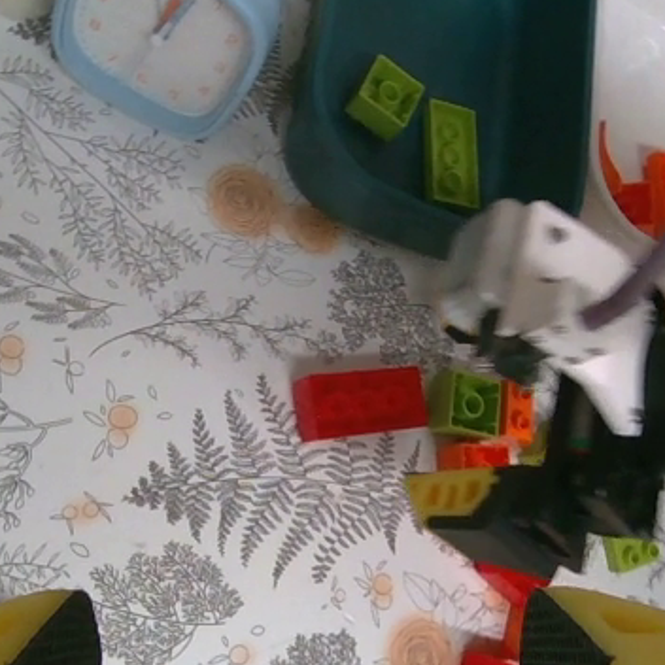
<question>Operator here: in the gripper camera, should I jog up or down to aim at the light green lego @ column 384, row 106?
Options: down | up</question>
<answer>up</answer>
<question>Looking at this frame, should the TCP go left to align with the light green lego @ column 384, row 106?
Options: Yes | No</question>
<answer>No</answer>
<question>Robot, how far forward along the gripper's pointing direction is the light green lego @ column 384, row 106 from your fingertips?
Options: 36 cm | 18 cm | 71 cm</question>
<answer>36 cm</answer>
